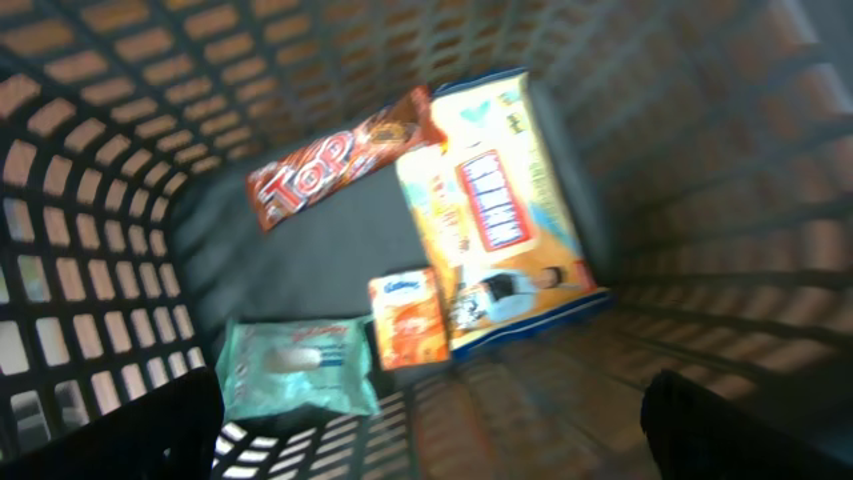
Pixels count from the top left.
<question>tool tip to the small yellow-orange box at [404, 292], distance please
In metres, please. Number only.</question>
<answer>0.253</answer>
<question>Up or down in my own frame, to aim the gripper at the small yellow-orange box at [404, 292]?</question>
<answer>down</answer>
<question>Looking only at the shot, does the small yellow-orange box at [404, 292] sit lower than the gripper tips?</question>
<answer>no</answer>
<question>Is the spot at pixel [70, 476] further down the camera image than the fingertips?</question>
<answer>yes</answer>
